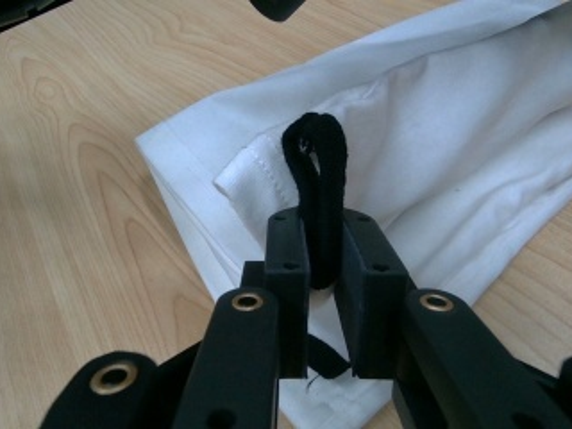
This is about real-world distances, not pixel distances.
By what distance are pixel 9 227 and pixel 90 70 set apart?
0.166 metres

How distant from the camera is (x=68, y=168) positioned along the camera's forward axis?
241 millimetres

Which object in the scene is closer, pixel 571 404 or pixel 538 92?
pixel 571 404

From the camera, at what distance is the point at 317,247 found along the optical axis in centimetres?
9.6

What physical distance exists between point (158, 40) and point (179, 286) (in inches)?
9.93

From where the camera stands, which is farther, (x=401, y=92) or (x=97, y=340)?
(x=97, y=340)

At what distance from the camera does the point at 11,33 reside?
1.359ft

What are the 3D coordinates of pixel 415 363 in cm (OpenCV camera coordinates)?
(2.3, 2.6, 6.8)

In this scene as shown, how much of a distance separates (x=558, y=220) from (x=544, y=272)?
0.085 ft

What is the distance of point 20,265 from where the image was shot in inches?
7.73

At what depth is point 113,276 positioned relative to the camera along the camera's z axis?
18.2 cm

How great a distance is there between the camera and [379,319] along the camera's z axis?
0.075m

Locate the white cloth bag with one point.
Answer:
(460, 151)

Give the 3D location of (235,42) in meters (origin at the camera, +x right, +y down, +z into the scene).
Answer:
(-0.040, -0.136, 0.304)

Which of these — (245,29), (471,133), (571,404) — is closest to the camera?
(571,404)

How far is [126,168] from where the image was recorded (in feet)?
0.756

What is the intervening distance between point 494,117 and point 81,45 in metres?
0.359

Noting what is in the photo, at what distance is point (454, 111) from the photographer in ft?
0.489
